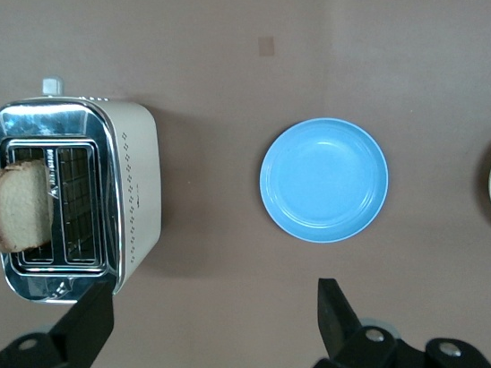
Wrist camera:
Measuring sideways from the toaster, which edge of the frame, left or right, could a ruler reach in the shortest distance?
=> left
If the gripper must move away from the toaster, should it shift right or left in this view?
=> right
